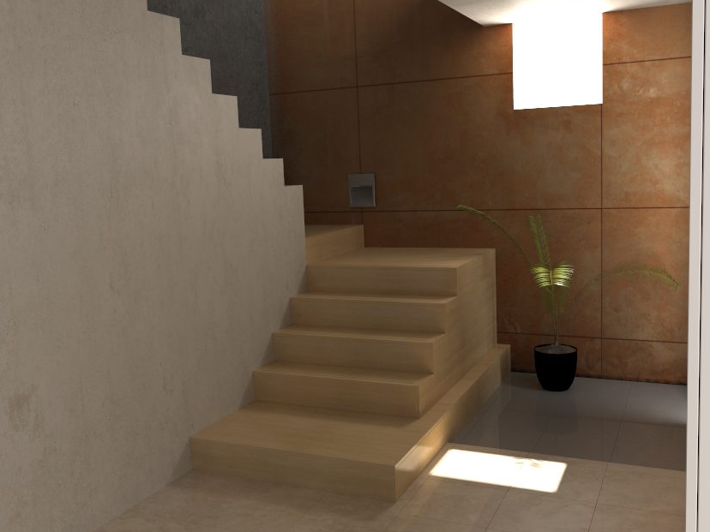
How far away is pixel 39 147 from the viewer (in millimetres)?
3023

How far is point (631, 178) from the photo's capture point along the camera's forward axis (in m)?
5.19

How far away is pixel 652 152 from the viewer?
5.11 metres

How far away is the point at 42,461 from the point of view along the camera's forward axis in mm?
3074

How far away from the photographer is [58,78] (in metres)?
3.11

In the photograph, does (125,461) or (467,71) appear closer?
(125,461)

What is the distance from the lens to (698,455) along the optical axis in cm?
159

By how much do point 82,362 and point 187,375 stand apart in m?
0.77

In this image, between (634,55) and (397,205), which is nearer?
(634,55)

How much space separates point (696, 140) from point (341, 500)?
8.72 feet

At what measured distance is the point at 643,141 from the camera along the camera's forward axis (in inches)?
202

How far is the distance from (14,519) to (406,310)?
2.46m

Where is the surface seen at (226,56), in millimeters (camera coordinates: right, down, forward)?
(-958, -1563, 5639)

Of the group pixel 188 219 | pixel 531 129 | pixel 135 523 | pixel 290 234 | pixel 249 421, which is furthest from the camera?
pixel 531 129

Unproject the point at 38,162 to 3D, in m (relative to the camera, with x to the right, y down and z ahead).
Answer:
(-1.27, -0.42, 3.02)

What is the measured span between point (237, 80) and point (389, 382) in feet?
9.22

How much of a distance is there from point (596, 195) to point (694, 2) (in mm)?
4084

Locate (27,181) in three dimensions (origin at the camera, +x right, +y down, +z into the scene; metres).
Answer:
(-1.29, -0.34, 2.97)

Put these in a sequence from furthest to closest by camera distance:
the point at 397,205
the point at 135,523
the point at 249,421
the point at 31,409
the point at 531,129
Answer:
the point at 397,205
the point at 531,129
the point at 249,421
the point at 135,523
the point at 31,409

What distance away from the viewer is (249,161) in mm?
4474

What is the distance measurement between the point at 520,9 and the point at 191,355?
300 cm

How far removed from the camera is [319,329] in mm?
4790

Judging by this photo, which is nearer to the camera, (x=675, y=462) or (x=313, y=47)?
(x=675, y=462)
